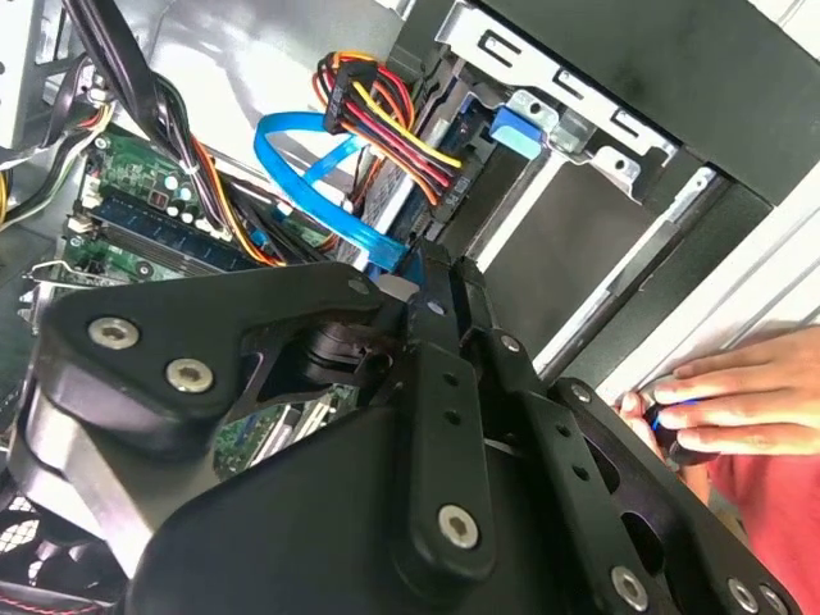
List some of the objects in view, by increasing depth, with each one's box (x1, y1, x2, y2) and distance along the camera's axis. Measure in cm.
1. metal drive bracket: [437, 0, 676, 156], 13.8 cm
2. blue plastic latch: [489, 108, 542, 160], 15.8 cm
3. black power connector: [323, 60, 378, 135], 16.4 cm
4. black cable bundle: [64, 0, 226, 228], 20.3 cm
5. black cable bundle: [41, 54, 91, 149], 22.6 cm
6. black cable bundle: [224, 178, 327, 264], 27.6 cm
7. black cable bundle: [4, 132, 87, 226], 28.7 cm
8. green circuit board: [95, 131, 199, 210], 30.5 cm
9. green circuit board: [63, 234, 182, 283], 33.4 cm

